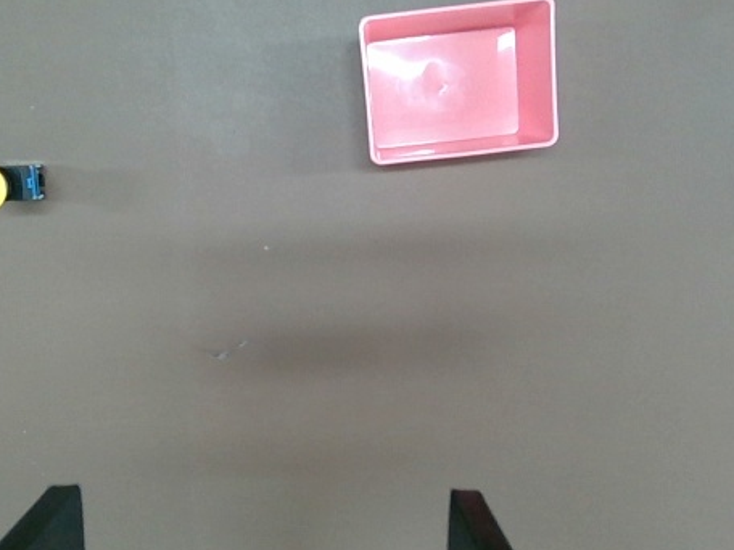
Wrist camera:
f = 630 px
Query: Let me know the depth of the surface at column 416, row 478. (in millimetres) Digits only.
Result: 620
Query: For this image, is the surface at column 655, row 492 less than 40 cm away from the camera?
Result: no
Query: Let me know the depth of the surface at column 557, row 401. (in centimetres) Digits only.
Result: 61.3
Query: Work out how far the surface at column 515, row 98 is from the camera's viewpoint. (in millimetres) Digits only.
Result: 547
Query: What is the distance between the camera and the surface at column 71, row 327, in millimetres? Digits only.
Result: 562
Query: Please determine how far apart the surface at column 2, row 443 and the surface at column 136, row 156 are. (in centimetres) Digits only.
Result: 31.6
